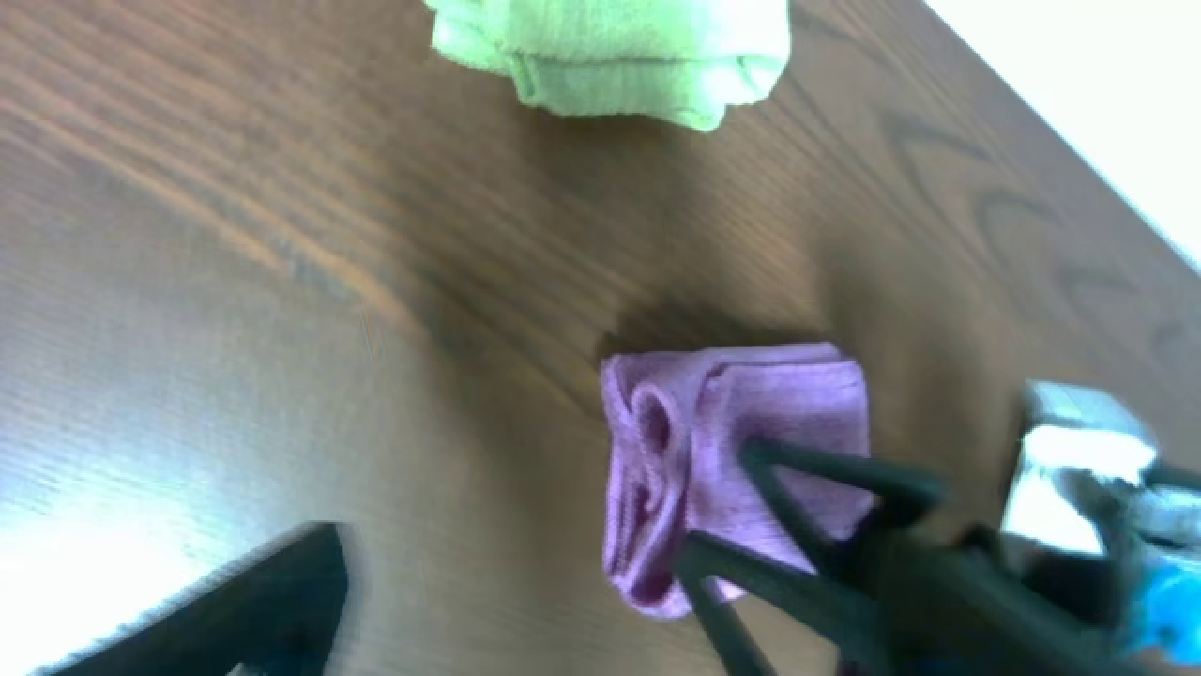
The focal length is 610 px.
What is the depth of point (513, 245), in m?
0.280
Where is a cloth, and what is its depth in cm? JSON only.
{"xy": [668, 59], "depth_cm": 27.2}
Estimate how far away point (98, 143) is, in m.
0.217
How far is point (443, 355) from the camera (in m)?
0.263
